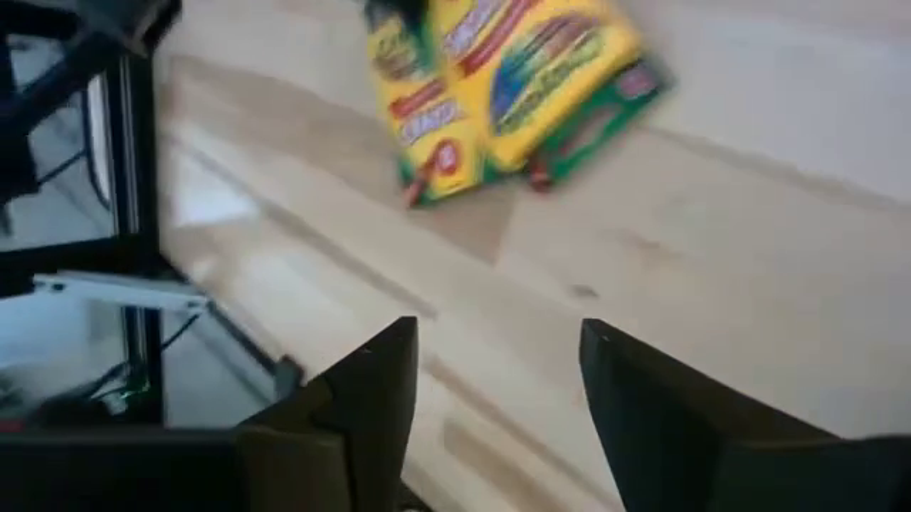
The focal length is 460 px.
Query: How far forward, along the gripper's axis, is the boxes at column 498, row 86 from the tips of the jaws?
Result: About 0.121 m.
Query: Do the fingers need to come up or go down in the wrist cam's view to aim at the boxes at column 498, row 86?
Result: Up.
